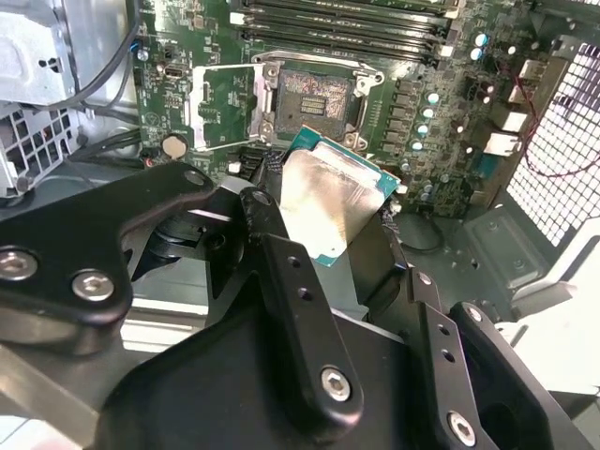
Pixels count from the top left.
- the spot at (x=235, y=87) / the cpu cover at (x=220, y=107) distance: 2.1 centimeters
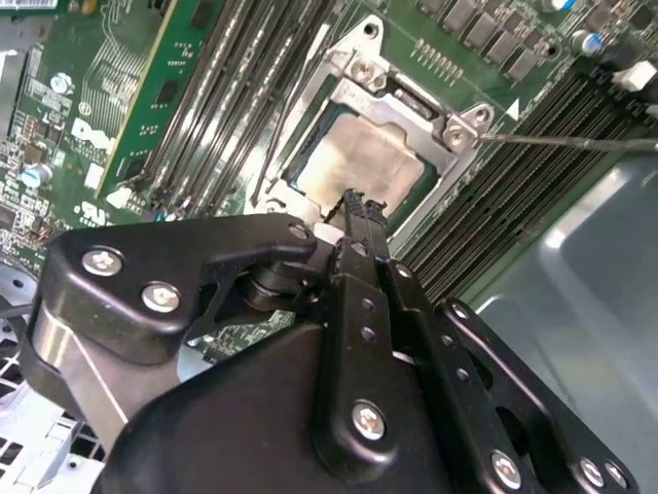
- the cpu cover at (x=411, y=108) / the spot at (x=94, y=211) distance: 15.2 centimeters
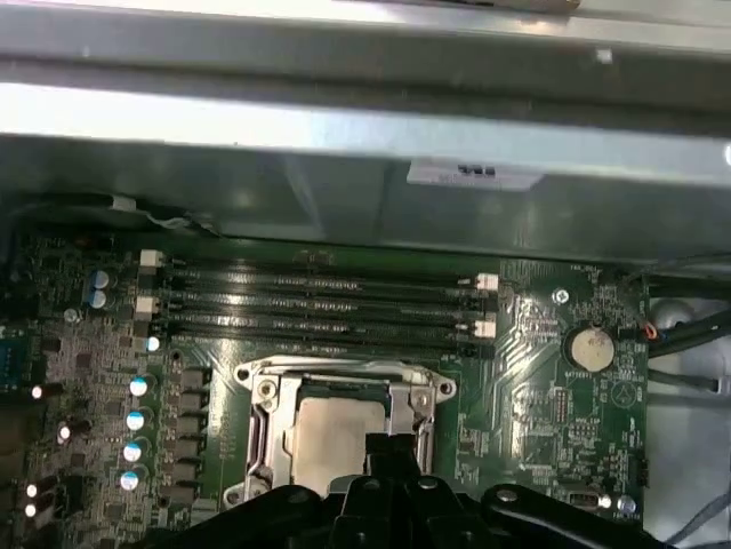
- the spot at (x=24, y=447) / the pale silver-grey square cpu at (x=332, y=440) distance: 13.9 centimeters
